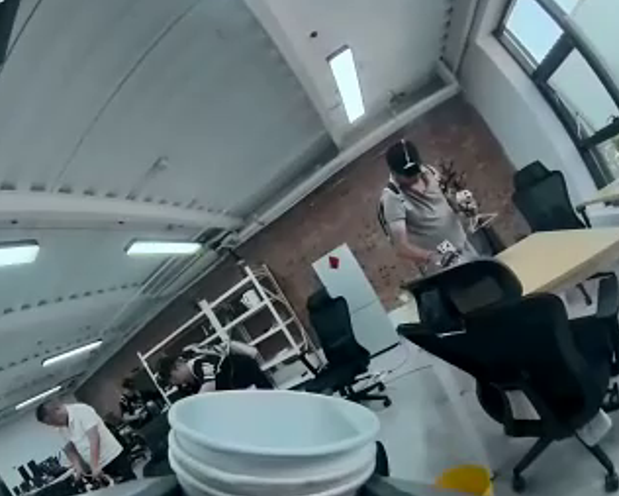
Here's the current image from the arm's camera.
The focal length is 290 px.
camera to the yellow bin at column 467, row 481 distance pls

0.85 m

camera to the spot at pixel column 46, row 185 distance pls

1.77 m

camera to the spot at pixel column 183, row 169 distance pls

2.87 m

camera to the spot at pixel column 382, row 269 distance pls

4.46 m

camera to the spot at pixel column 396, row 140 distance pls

4.44 m

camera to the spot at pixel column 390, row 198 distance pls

1.99 m

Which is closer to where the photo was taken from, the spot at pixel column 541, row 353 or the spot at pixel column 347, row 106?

The spot at pixel column 541, row 353

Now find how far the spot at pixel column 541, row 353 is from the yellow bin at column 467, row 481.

0.61 m

